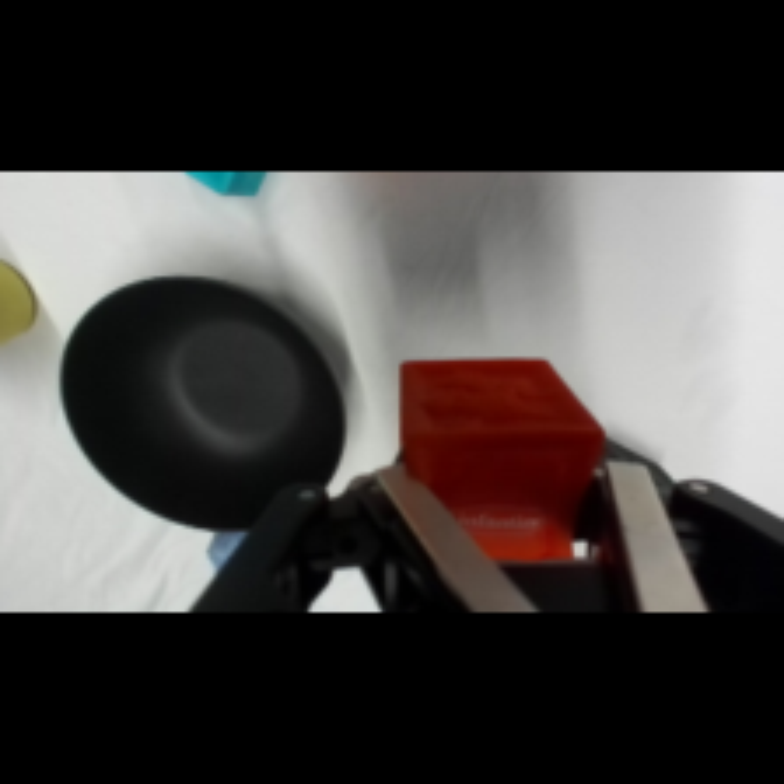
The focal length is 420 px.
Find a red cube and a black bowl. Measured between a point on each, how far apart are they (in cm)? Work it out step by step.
Red cube: pixel (509, 446), depth ≈ 11.0 cm
Black bowl: pixel (197, 400), depth ≈ 32.4 cm
Offset in the image plane ≈ 18.0 cm
Depth offset = 32.4 − 11.0 = 21.4 cm
Total distance = √(offset in the image plane² + depth offset²) = √(18.0² + 21.4²) = 28.0 cm
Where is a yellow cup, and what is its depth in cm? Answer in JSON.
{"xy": [19, 299], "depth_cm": 28.6}
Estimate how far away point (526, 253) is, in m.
0.280
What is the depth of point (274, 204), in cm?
27.2
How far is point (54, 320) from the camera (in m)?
0.305
